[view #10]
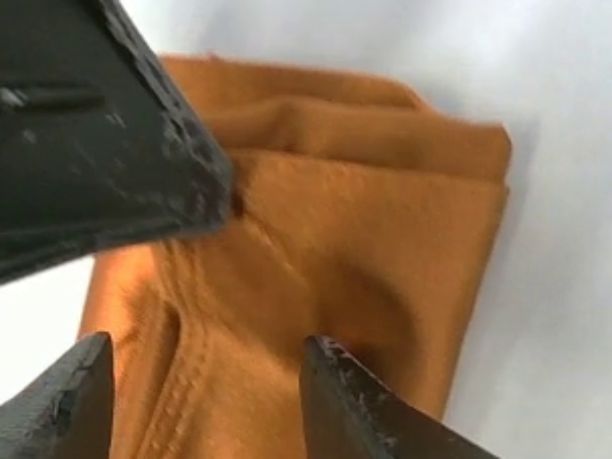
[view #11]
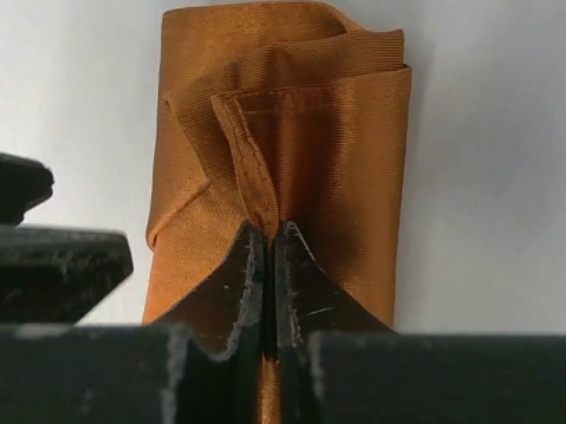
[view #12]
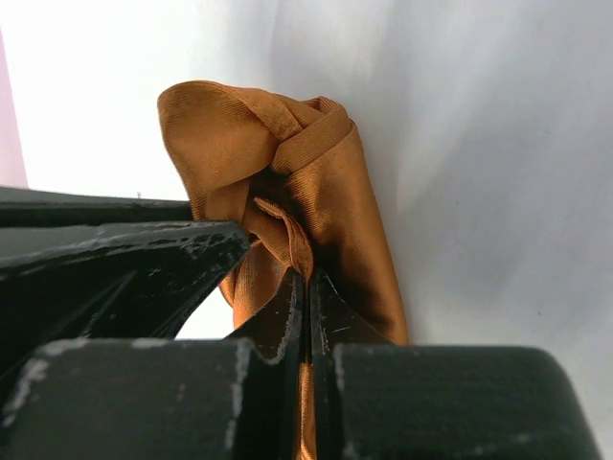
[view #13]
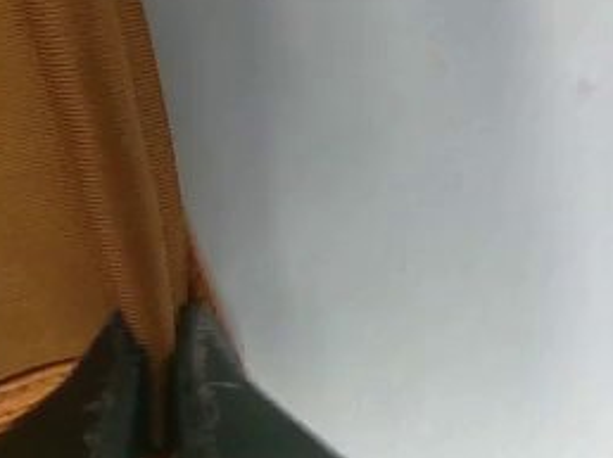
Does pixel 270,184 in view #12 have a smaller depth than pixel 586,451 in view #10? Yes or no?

Yes.

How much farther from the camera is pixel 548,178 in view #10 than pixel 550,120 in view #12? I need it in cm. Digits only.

6.8

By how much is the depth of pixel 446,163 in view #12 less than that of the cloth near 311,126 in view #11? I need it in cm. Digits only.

2.9

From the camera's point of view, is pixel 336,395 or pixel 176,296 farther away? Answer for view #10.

pixel 176,296

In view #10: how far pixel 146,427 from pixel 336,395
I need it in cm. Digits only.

6.4

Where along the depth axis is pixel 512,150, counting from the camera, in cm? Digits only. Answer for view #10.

16.5

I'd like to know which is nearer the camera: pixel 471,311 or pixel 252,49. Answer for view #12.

pixel 471,311

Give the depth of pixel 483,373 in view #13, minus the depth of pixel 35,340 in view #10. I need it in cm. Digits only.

-4.4

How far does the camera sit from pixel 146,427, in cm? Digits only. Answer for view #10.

16.3

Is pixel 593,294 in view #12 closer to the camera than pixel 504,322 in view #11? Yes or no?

Yes.

